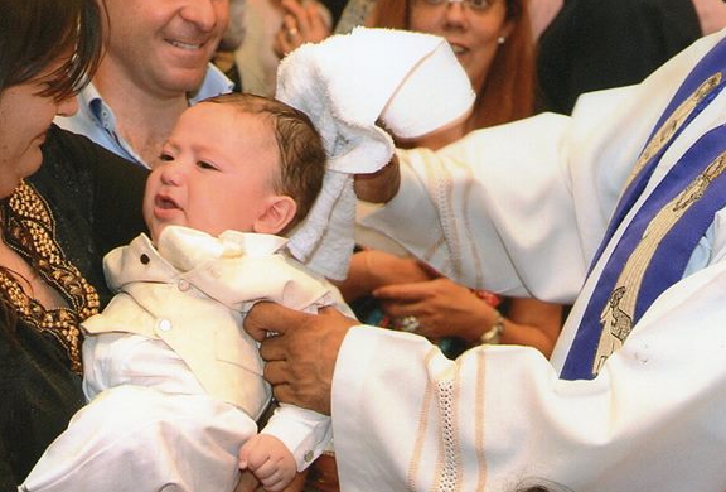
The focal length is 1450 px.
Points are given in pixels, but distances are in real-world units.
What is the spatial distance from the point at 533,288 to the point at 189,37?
93 cm

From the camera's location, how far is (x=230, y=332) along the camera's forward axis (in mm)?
2330

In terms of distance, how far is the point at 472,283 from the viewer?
3137 millimetres

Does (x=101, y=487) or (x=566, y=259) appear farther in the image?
(x=566, y=259)

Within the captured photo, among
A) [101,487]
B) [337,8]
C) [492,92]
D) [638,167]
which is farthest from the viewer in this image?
[337,8]

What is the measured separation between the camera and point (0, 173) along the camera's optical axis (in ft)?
6.74

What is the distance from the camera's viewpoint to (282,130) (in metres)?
2.50

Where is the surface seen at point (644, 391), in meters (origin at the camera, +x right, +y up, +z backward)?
(0.42, -0.22, -2.18)

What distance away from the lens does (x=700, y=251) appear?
7.99ft

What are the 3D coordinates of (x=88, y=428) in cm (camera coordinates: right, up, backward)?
(-38, -25, -201)

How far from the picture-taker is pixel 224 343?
2306mm

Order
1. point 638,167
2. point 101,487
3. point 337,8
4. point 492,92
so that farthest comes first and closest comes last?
point 337,8, point 492,92, point 638,167, point 101,487

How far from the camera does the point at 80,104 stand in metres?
3.13

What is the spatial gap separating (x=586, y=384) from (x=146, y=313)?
69 cm

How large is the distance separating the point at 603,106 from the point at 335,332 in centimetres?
103

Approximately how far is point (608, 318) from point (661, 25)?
1.82 m

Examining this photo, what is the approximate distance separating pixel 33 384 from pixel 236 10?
2.14m

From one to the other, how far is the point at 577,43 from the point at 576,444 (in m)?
2.25

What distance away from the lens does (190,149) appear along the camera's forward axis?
2.46m

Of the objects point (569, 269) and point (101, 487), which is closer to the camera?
point (101, 487)

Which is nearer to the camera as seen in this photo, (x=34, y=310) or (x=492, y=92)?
(x=34, y=310)

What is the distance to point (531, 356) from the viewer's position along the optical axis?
228 cm

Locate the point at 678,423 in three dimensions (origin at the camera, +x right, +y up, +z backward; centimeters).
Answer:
(47, -27, -217)
